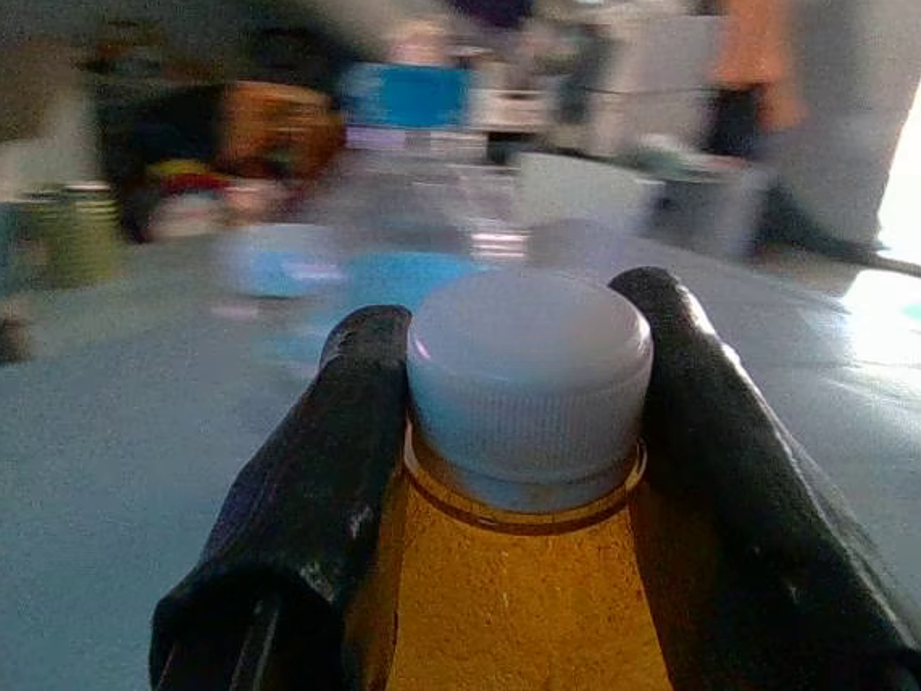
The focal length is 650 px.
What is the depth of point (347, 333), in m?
0.084
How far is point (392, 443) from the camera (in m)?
0.066
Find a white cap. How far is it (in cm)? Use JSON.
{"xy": [529, 360], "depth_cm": 6.9}
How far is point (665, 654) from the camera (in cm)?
7.8
